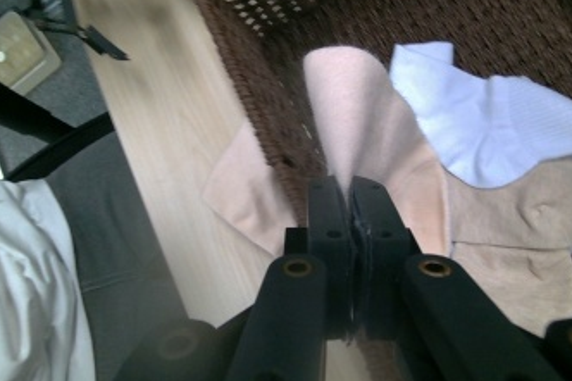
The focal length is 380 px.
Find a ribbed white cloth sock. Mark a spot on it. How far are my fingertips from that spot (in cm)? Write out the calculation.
Where the fingertips would meet: pixel (339, 205), depth ≈ 11.2 cm
Ribbed white cloth sock: pixel (502, 124), depth ≈ 27.7 cm
Forward = object depth - fingertip depth = 27.7 - 11.2 = 16.5 cm
Right of the fingertips ≈ 13.4 cm
Down from the fingertips ≈ -5.0 cm
Straight-line distance = √(forward² + right² + down²) = √(16.5² + 13.4² + (-5.0)²) = 21.8 cm
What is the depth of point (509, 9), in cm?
30.1
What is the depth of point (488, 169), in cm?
27.3
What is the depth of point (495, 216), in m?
0.266
